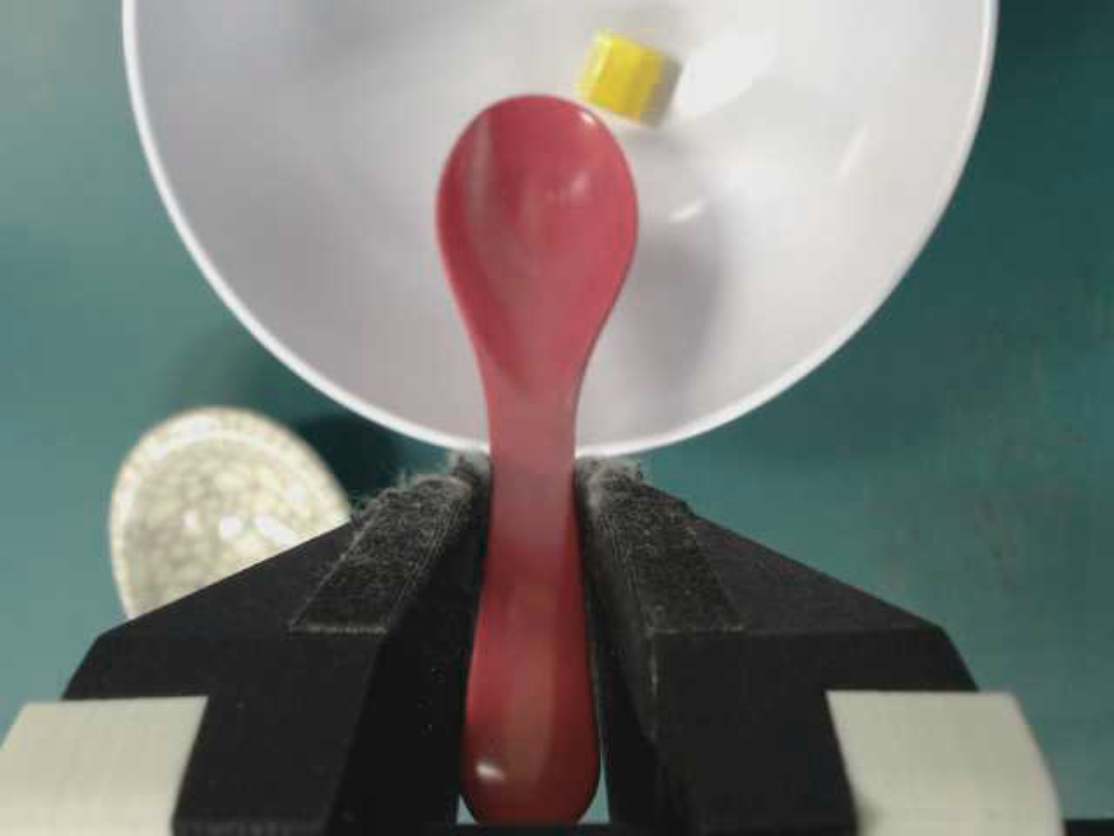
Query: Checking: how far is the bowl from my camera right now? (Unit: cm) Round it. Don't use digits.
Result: twenty-two centimetres
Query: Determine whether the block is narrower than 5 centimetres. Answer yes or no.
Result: yes
